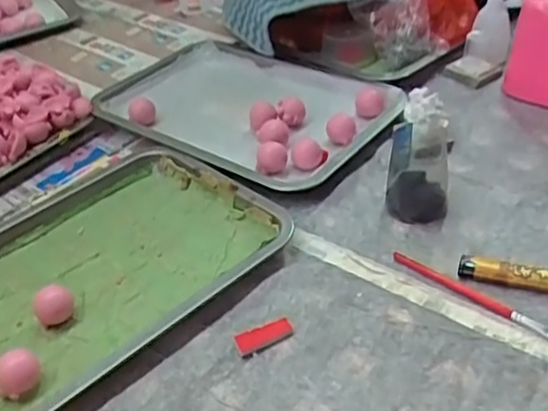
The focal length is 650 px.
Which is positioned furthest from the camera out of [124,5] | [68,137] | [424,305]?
[124,5]

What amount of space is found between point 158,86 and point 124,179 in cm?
18.9

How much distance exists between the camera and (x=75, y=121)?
0.718 metres

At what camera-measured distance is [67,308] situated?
498 mm

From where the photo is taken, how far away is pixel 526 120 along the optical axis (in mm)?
678

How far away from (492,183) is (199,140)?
322 millimetres

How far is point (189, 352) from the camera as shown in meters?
0.464

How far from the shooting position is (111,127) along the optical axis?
2.385 feet

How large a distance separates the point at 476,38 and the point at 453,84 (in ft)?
0.196

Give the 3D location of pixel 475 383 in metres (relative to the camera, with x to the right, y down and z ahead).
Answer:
(0.130, 0.115, 0.422)

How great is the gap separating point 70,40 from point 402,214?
2.127 feet

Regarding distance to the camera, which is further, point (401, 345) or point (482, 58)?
point (482, 58)

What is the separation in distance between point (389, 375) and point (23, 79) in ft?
1.825

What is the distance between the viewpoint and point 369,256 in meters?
0.528

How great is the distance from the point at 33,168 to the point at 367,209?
354mm

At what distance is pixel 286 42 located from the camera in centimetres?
82.2

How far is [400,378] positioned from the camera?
429 mm

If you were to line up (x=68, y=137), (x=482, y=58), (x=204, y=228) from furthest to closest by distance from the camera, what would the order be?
(x=482, y=58)
(x=68, y=137)
(x=204, y=228)

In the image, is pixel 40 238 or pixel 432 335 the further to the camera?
pixel 40 238

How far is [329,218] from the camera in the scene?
1.868 feet

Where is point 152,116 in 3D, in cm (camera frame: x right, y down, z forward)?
(-13.7, -10.0, 72.7)

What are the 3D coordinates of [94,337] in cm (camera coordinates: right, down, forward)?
(-13.5, 10.0, 48.7)
